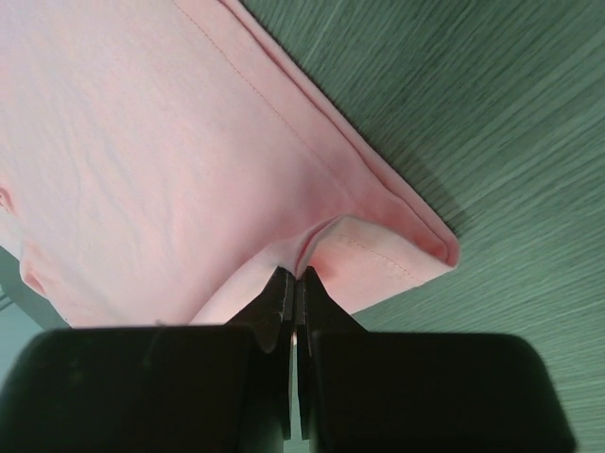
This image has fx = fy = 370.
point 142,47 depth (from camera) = 19.7 cm.
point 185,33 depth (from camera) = 17.7 cm.
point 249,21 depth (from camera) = 15.7 cm.
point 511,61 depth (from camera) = 12.0 cm.
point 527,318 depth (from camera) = 17.1 cm.
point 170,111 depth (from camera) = 21.3 cm.
